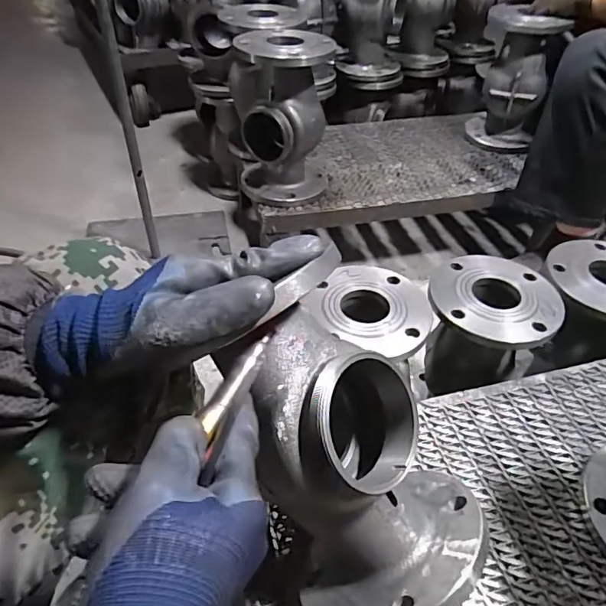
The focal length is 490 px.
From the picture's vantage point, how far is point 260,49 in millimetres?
791

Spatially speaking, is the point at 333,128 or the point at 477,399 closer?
the point at 477,399

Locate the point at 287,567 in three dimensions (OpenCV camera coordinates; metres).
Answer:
(-0.016, 0.265, 0.495)

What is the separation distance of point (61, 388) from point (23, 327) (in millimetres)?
45

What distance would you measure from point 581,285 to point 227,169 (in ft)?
3.183

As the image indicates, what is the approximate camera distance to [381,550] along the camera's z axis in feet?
1.299

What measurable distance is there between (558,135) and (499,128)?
29.3cm

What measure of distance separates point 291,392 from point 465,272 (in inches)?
17.24

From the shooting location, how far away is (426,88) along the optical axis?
1368mm

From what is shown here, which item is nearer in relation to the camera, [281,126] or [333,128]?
[281,126]

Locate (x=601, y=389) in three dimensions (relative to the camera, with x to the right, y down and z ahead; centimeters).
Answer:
(39.5, 11.4, 65.3)

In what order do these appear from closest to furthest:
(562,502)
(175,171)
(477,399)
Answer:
(562,502)
(477,399)
(175,171)

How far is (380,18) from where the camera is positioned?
1122mm

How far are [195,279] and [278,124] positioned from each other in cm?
65.4

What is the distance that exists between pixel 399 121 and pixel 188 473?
1.205 m

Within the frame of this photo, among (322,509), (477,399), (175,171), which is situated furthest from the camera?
(175,171)

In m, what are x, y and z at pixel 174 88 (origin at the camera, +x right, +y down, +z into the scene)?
(-0.416, -0.692, 1.594)

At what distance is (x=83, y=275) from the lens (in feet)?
1.180

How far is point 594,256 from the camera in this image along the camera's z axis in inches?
28.91

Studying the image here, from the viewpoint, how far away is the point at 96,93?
6.168 feet

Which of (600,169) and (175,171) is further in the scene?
(175,171)

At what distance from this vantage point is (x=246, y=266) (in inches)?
12.78

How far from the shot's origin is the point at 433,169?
1.102 meters
